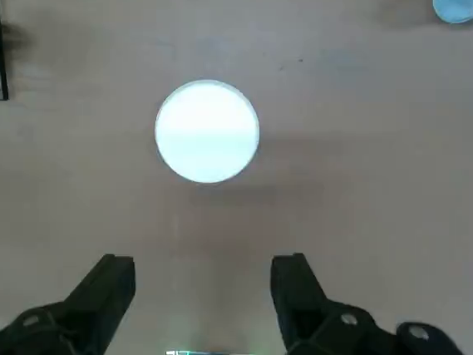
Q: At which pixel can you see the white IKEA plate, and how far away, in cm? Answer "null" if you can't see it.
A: (207, 130), 54.1 centimetres
